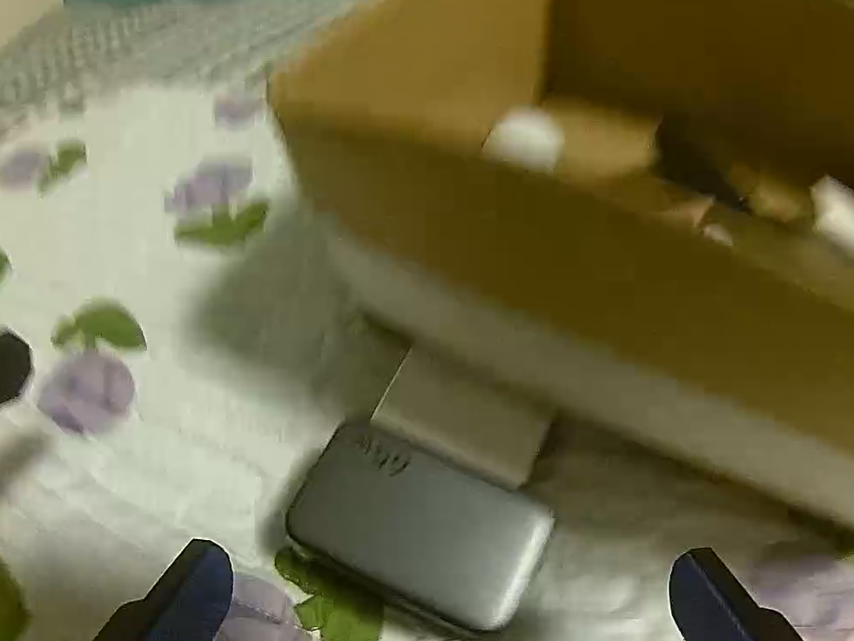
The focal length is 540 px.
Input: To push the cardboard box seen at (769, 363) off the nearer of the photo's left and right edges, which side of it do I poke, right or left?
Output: left
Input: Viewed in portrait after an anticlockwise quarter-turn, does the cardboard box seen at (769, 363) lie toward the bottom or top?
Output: top
